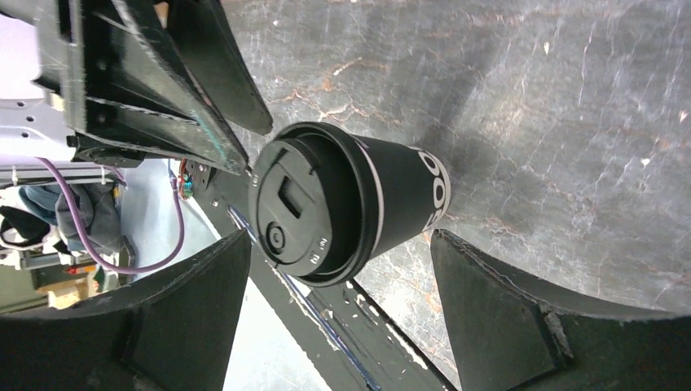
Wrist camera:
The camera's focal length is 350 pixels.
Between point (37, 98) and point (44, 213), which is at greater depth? point (44, 213)
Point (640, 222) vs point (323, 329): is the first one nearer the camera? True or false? true
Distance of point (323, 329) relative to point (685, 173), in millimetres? 298
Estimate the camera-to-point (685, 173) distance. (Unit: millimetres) 165
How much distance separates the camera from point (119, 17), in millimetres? 148
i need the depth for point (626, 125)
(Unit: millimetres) 179
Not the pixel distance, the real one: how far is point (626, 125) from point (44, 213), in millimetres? 1009
